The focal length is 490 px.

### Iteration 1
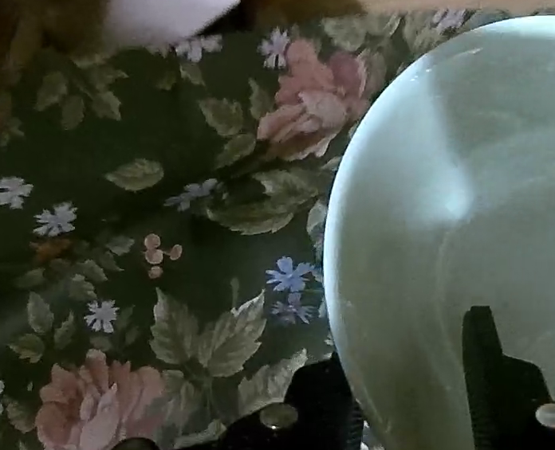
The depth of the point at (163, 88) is 15.1 cm.
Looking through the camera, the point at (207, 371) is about 17.4 cm away.
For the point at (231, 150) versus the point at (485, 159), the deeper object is the point at (231, 150).

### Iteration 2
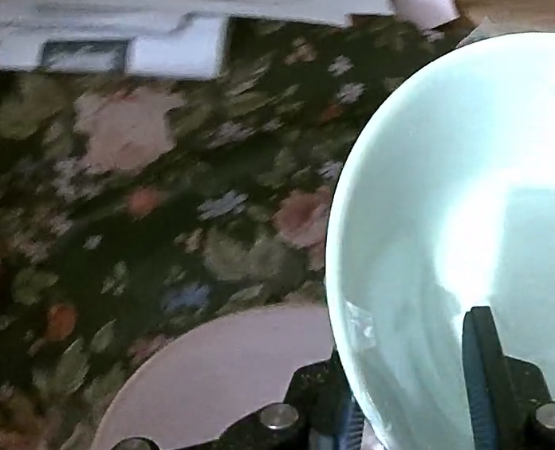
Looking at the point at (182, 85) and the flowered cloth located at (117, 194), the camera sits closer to the point at (182, 85).
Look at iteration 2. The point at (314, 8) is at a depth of 20.8 cm.
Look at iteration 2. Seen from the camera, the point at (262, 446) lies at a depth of 7.6 cm.

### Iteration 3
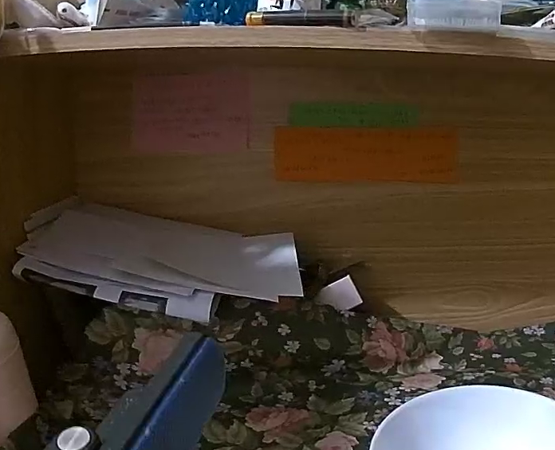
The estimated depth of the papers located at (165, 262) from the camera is 45.3 cm.
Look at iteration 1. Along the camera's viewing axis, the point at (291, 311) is 17.9 cm out.
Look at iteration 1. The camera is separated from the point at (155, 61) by 14.7 cm.
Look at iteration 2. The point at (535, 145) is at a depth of 14.1 cm.
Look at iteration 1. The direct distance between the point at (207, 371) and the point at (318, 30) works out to 13.5 cm.
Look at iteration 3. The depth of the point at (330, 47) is 32.0 cm.
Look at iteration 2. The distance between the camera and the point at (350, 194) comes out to 10.3 cm.
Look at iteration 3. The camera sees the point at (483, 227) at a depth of 55.1 cm.
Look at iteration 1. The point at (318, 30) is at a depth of 18.1 cm.
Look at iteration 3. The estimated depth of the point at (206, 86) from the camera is 54.7 cm.
